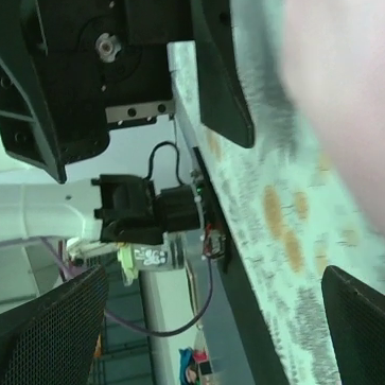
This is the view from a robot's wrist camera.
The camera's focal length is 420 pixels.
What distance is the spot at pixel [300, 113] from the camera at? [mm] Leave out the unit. 229
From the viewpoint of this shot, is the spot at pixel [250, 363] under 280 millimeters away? no
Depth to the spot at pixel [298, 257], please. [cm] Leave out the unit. 26.2
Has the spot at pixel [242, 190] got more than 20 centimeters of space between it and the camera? yes
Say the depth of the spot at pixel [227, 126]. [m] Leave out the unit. 0.237
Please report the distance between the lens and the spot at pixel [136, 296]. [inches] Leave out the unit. 112.5
